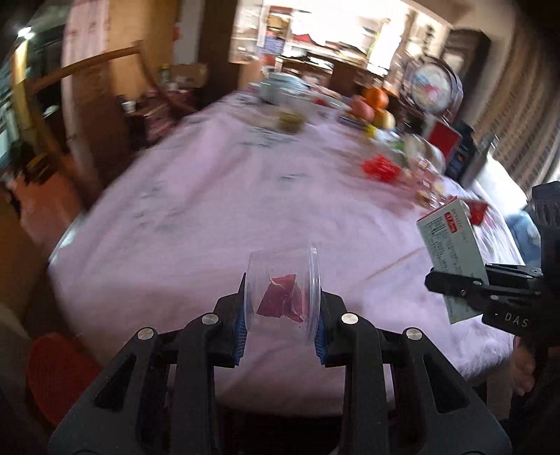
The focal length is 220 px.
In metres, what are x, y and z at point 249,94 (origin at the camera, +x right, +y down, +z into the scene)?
(-0.090, -0.370, 0.530)

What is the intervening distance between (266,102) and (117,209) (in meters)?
0.476

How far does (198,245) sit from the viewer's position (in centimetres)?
19.2

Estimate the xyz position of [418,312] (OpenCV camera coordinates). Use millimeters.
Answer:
(152, 97, 189)

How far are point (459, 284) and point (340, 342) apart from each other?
5.17 inches

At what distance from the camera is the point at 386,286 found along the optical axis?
0.206 m

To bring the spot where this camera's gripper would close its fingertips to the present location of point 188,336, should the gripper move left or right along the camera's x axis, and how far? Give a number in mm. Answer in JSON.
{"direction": "left", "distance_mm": 31}

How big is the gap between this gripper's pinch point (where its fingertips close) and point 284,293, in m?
0.044

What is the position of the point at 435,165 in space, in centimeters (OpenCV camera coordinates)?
(30.6, -11.7, 33.6)

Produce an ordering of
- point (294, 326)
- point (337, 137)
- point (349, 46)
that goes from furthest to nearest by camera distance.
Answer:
point (349, 46) → point (337, 137) → point (294, 326)

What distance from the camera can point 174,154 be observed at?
26.1cm

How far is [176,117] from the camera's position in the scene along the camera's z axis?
1.593 metres

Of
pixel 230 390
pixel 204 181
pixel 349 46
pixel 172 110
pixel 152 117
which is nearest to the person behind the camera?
pixel 230 390

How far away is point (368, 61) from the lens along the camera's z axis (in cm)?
330.4

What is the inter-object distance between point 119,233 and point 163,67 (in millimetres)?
2349

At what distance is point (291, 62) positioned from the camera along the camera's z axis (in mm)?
2927

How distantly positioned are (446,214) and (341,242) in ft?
0.405

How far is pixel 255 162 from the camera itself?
0.312 m

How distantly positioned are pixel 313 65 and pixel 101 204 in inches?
154.40

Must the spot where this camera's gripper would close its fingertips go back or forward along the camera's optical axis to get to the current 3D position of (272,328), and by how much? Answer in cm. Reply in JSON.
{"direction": "back", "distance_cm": 5.0}

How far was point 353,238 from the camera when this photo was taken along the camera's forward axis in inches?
9.67

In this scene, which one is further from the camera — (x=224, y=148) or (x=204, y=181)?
(x=224, y=148)

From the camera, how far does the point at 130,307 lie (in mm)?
131

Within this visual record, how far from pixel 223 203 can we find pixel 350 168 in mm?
237

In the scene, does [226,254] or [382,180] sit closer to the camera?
[226,254]

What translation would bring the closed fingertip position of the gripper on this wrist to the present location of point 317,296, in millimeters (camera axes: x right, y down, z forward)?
(15, -5, -47)

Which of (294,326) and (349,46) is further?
(349,46)
